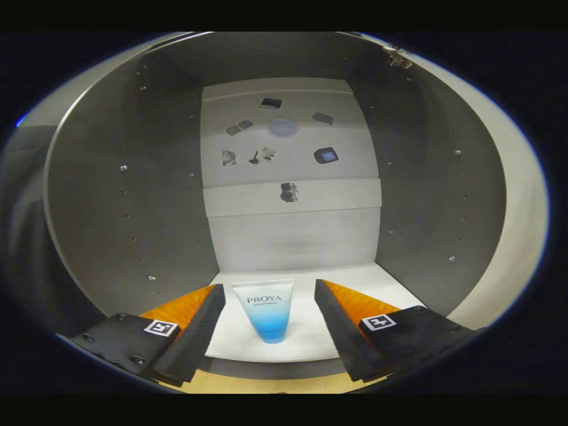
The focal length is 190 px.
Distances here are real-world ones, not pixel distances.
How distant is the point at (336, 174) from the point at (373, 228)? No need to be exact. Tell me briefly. About 16 cm apart.
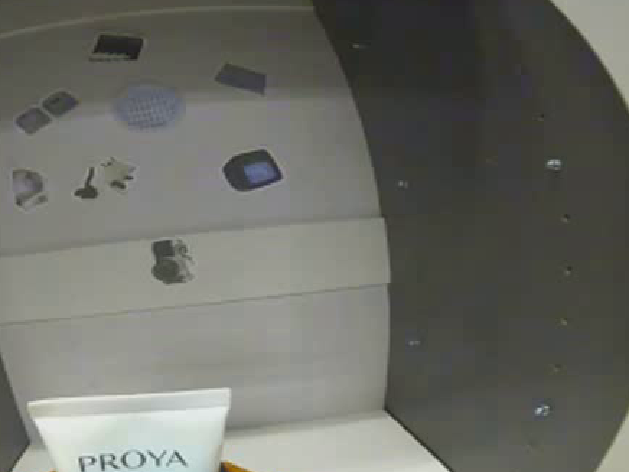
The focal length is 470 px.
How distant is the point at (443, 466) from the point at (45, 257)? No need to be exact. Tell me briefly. About 42 cm apart.
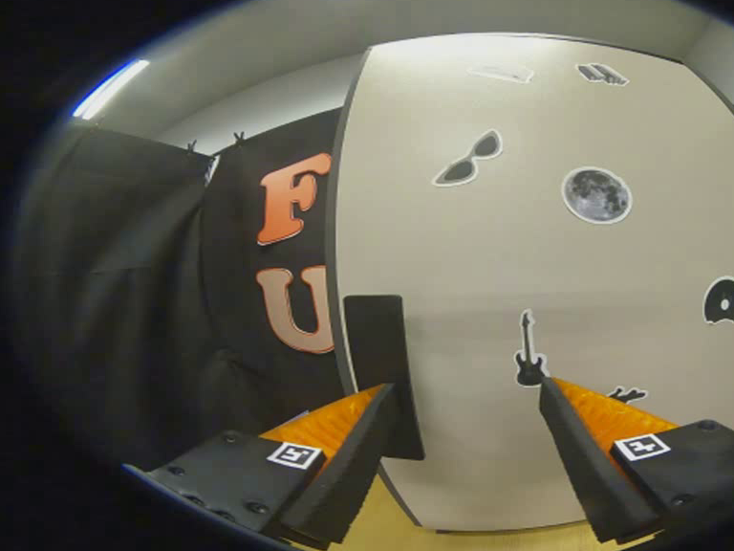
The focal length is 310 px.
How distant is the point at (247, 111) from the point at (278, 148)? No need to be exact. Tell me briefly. About 141 cm apart.
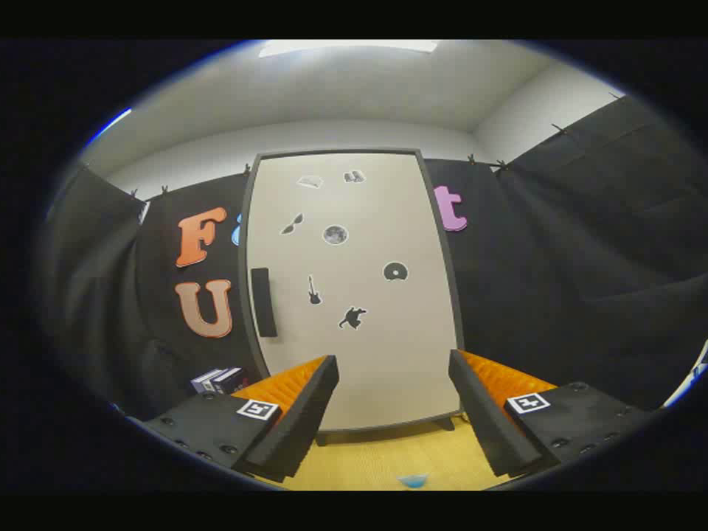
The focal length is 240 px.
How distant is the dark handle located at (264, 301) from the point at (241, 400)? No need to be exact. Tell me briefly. About 32 cm apart.
